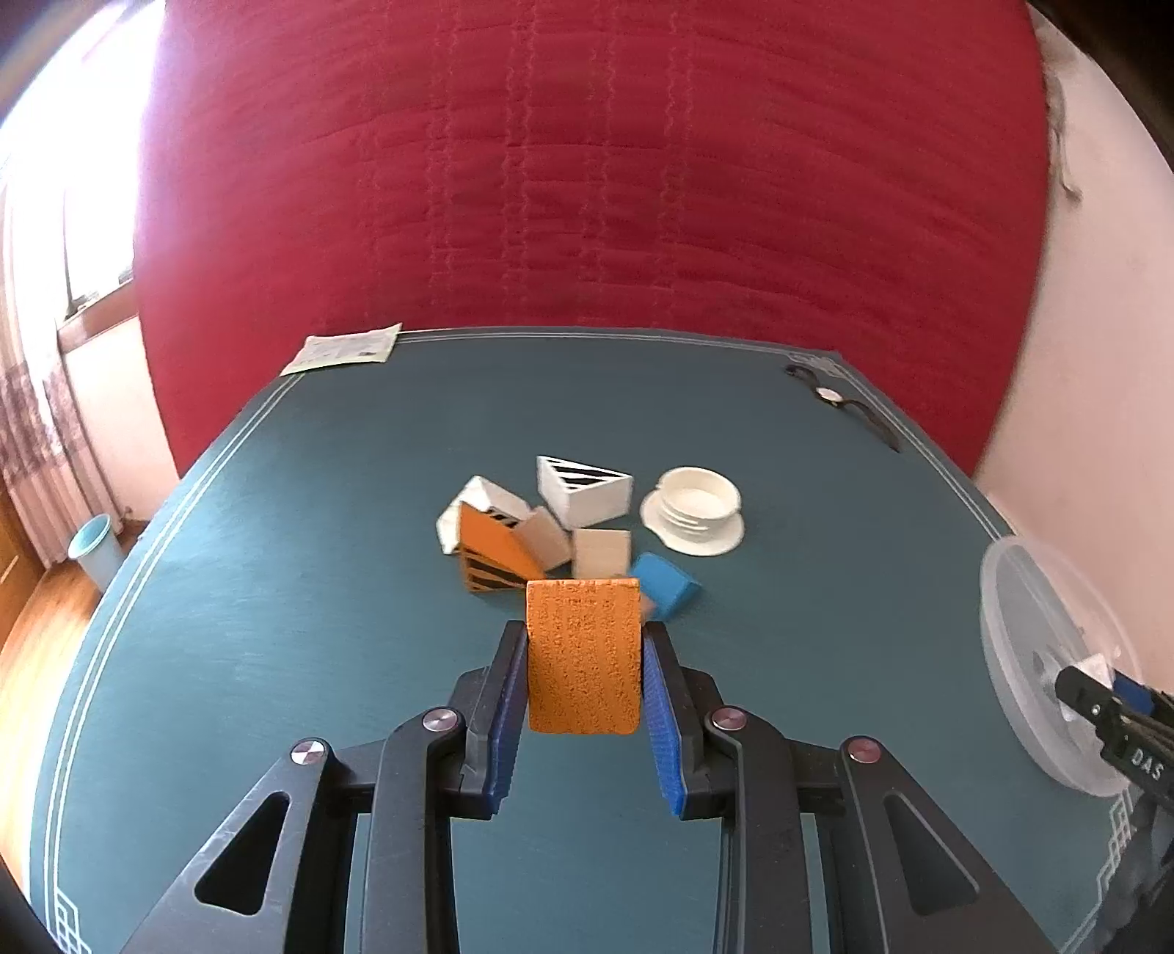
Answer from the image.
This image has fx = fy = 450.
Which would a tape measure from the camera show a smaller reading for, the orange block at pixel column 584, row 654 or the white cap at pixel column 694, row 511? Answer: the orange block
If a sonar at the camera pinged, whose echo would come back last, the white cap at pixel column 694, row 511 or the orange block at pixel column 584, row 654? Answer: the white cap
